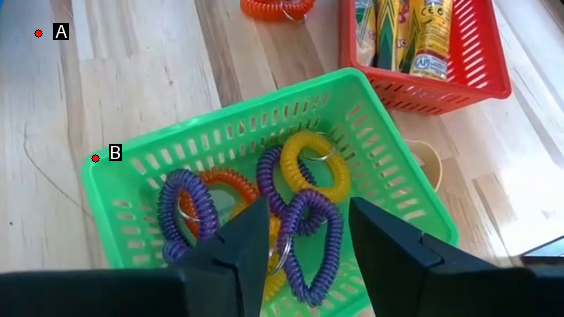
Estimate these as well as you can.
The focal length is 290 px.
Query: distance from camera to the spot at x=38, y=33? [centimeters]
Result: The spot at x=38, y=33 sits about 19.9 cm away.
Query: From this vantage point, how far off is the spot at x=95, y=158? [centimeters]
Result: About 12.6 cm.
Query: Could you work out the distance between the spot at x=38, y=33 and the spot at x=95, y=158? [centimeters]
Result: My estimate is 14.6 cm.
